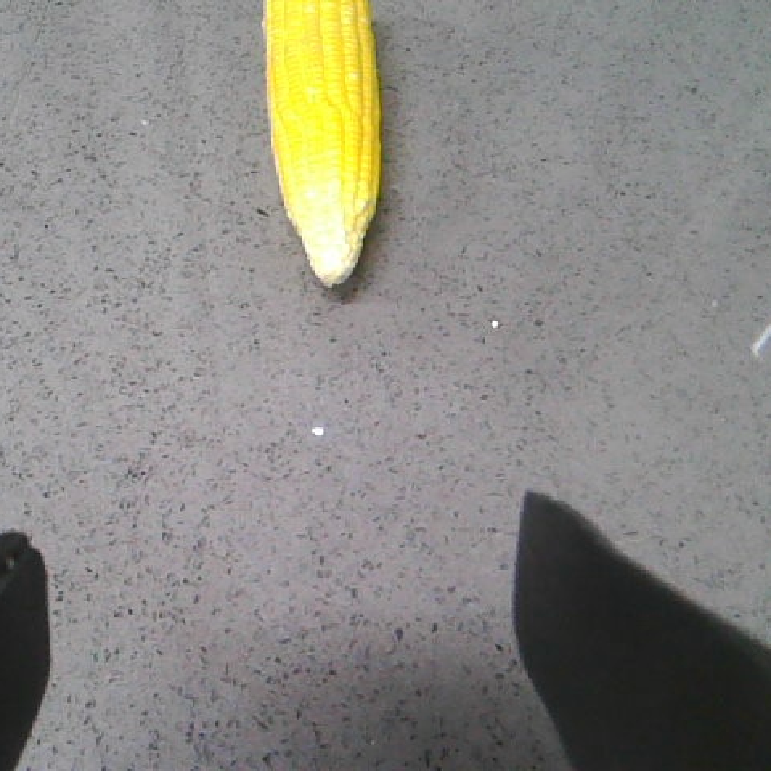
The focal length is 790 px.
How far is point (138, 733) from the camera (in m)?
0.237
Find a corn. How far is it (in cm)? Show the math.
Pixel: (320, 47)
Endpoints: (271, 143), (379, 140)
Apparent span = sqrt((379 - 271)**2 + (143 - 140)**2) = 108 px
Actual span ~ 4.5 cm
Depth = focal length * actual span / apparent span = 790 * 4.5 / 108 = 32.9 cm
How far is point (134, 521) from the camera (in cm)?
27.3
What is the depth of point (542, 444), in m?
0.290
